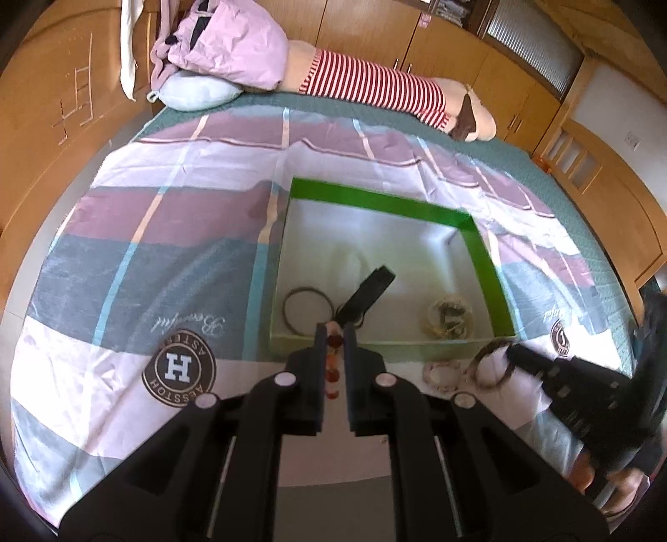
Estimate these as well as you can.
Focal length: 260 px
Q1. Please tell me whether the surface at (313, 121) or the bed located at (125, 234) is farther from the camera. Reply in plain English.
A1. Measured from the camera, the farther of the surface at (313, 121) and the bed located at (125, 234) is the surface at (313, 121).

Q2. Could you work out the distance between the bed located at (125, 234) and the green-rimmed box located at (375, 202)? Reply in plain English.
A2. A straight line from the bed located at (125, 234) to the green-rimmed box located at (375, 202) would be 36.5 cm long.

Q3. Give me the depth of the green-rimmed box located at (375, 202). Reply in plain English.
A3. The green-rimmed box located at (375, 202) is at a depth of 33.7 cm.

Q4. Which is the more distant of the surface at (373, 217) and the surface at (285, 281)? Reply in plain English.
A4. As for the surface at (373, 217) and the surface at (285, 281), the farther away is the surface at (373, 217).

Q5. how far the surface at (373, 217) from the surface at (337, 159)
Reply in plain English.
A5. The estimated distance from the surface at (337, 159) to the surface at (373, 217) is 20.3 cm.

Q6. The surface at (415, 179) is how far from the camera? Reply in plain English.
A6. From where the picture was taken, the surface at (415, 179) is about 51.0 cm away.

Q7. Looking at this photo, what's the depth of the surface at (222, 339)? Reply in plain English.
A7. The surface at (222, 339) appears at a camera distance of 24.2 cm.

